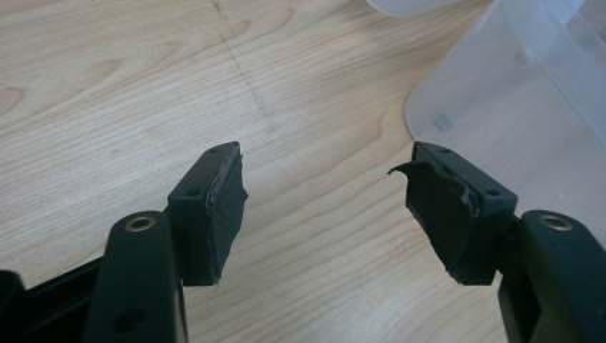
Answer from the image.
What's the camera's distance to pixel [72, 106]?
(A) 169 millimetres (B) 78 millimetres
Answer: (A)
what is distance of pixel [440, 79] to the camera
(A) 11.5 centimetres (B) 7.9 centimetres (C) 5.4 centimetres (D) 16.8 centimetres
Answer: (D)
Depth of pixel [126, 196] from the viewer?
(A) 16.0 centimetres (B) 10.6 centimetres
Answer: (A)
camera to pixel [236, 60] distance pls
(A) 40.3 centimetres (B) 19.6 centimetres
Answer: (B)
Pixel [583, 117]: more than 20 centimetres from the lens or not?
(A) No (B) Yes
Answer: (A)
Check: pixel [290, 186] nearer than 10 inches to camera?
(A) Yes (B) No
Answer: (A)
